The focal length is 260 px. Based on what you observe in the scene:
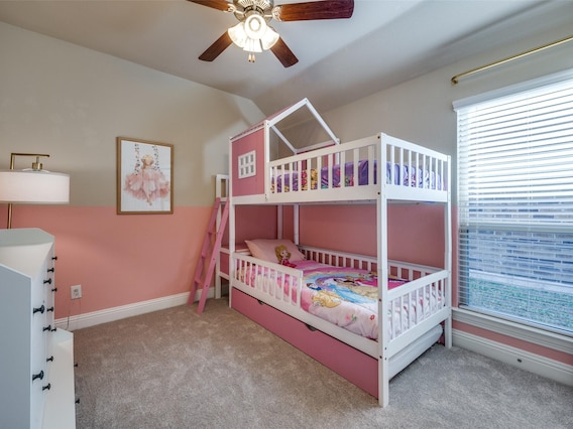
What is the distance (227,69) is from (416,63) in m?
1.86

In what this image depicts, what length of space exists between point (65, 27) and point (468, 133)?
11.3 feet

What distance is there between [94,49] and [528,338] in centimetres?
433

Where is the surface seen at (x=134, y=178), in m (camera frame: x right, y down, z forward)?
(-1.58, -0.37, 2.71)

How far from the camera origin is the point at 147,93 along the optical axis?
279 centimetres

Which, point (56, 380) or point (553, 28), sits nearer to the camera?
point (56, 380)

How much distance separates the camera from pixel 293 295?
2.16 meters

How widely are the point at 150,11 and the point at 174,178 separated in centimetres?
151

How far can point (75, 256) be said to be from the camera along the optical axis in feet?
7.84

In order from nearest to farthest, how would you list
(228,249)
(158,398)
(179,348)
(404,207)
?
(158,398) → (179,348) → (404,207) → (228,249)

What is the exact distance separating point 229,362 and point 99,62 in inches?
116

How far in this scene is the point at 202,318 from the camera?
266cm

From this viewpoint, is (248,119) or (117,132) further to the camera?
(248,119)

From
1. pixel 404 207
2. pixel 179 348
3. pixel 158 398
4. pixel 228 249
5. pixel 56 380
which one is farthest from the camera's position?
pixel 228 249

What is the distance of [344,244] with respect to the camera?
309 cm

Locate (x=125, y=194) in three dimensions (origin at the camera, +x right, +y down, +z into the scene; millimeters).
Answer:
(-1633, -199, 2653)

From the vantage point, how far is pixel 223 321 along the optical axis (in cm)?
259

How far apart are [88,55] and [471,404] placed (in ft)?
13.2

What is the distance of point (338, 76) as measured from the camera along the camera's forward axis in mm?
2728

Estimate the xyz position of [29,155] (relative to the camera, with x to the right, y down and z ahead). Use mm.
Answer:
(-1991, -457, 2016)

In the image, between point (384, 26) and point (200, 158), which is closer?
point (384, 26)

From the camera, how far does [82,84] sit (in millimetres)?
2424

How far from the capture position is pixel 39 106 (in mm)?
2229
